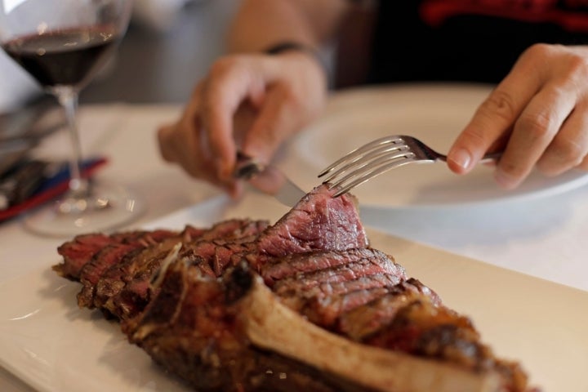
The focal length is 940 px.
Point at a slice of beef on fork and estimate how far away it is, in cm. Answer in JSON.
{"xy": [315, 226], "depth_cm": 56.3}
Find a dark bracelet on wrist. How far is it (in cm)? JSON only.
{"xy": [296, 48], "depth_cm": 93.2}
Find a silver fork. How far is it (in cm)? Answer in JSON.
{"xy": [382, 161], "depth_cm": 60.4}
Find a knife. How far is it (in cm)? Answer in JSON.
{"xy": [268, 180], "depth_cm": 69.1}
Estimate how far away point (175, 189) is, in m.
0.801
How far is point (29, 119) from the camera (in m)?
0.869
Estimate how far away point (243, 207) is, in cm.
71.1
